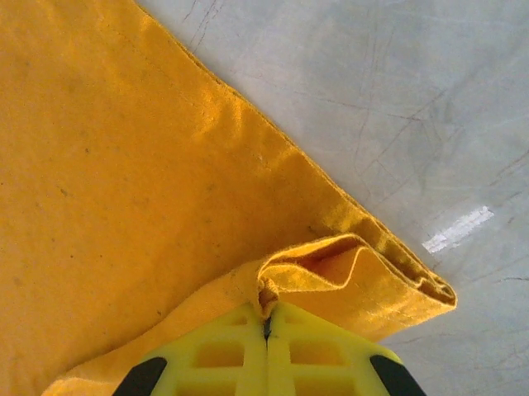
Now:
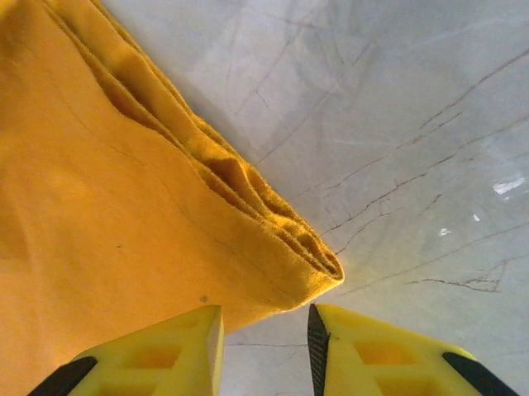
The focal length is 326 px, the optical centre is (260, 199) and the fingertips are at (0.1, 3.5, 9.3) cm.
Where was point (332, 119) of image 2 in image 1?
[432, 174]
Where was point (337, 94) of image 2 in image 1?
[436, 159]
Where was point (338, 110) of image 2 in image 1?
[437, 169]
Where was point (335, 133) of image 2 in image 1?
[435, 183]
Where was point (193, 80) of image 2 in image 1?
[331, 156]
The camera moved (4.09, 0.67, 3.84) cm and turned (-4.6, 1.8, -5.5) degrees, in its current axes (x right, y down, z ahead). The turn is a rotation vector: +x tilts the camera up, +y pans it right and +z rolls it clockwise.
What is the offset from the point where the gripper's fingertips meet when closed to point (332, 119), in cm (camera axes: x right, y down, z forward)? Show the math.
In image 1: (432, 174)
Lens distortion: small
With the camera's turn undone = (432, 174) rotated by (4.6, -1.8, 5.5) degrees = (423, 164)
Disparity in x = 423 - 332 = 91 px
Pixels from centre = 423 - 260 = 163 px
Depth = (focal length * move right - pixels from centre * move ahead) / disparity = (326 * 4.09 - 163 * 3.84) / 91 = (1333.34 - 625.92) / 91 = 707.42 / 91 = 7.8 cm
Right of the camera = (x - centre x) * depth / focal length = (332 - 260) * 7.8 / 326 = 1.7 cm
Down from the camera = (y - centre y) * depth / focal length = (119 - 199) * 7.8 / 326 = -1.9 cm
From the fingertips = (right, down, depth) - fingertips = (1.7, -1.9, 7.8) - (0.1, 3.5, 9.3) = (1.6, -5.4, -1.5) cm
Between the fingers? no
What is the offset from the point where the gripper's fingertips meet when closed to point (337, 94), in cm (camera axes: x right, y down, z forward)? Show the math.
In image 1: (436, 159)
Lens distortion: small
With the camera's turn undone = (436, 159) rotated by (4.6, -1.8, 5.5) degrees = (429, 150)
Disparity in x = 429 - 337 = 92 px
Pixels from centre = 429 - 260 = 169 px
Depth = (focal length * move right - pixels from centre * move ahead) / disparity = (326 * 4.09 - 169 * 3.84) / 92 = (1333.34 - 648.96) / 92 = 684.38 / 92 = 7.4 cm
Right of the camera = (x - centre x) * depth / focal length = (337 - 260) * 7.4 / 326 = 1.7 cm
Down from the camera = (y - centre y) * depth / focal length = (94 - 199) * 7.4 / 326 = -2.4 cm
From the fingertips = (right, down, depth) - fingertips = (1.7, -2.4, 7.4) - (0.1, 3.5, 9.3) = (1.6, -5.9, -1.9) cm
Between the fingers? no
